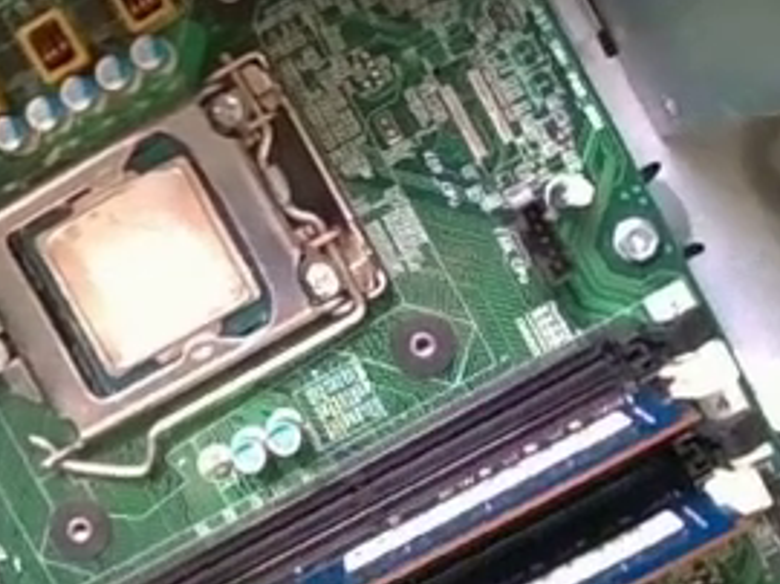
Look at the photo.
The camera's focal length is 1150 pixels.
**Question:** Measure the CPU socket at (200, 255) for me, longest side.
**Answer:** 2.8 in.

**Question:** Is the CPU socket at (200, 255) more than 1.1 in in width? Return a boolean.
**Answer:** True

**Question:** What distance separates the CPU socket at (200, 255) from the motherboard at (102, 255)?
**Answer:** 0.7 in.

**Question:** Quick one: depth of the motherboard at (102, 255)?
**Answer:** 8.3 in.

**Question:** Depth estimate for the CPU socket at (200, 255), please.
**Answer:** 8.3 in.

